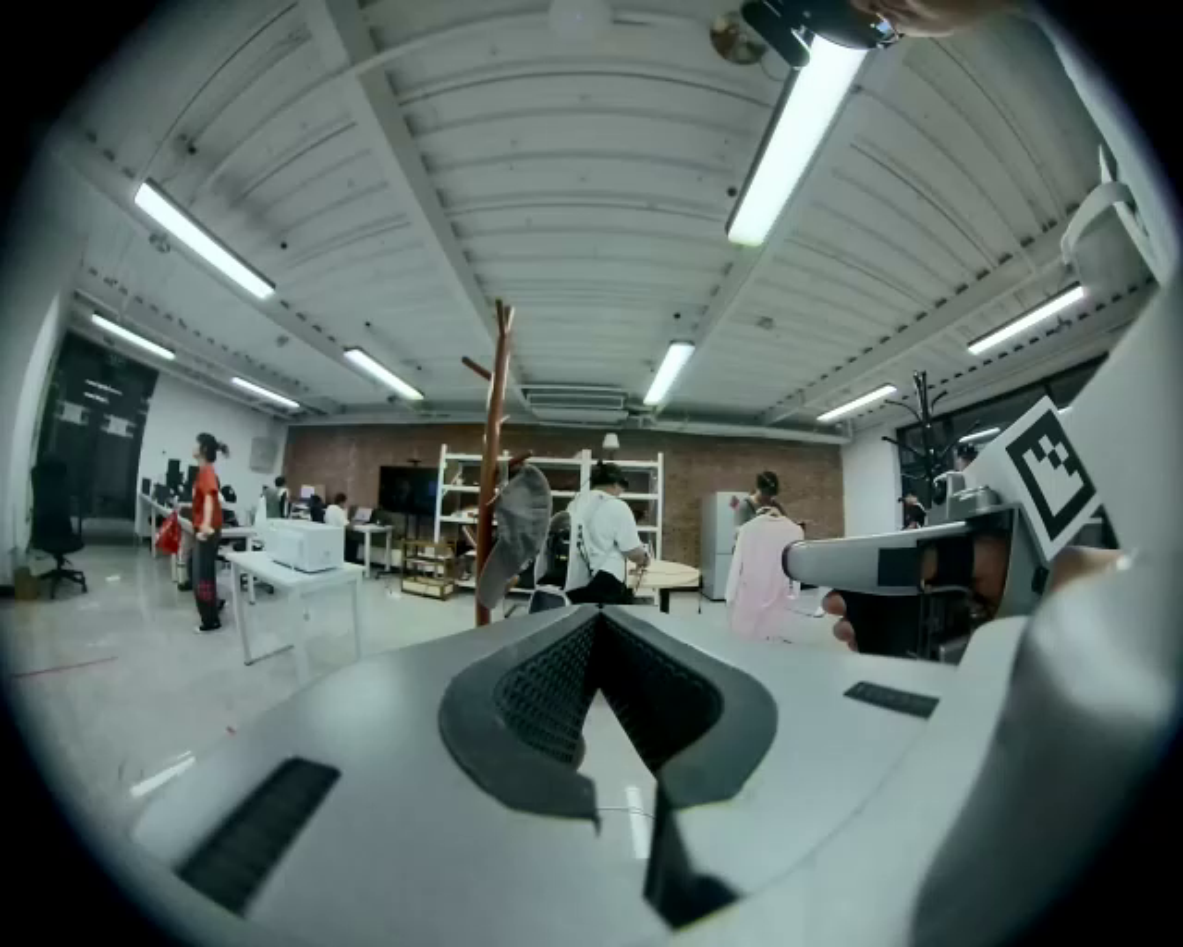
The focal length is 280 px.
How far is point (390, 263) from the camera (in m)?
1.445
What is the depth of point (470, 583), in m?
3.189
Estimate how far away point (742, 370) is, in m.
2.901
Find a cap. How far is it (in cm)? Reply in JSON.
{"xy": [520, 528], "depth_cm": 47.4}
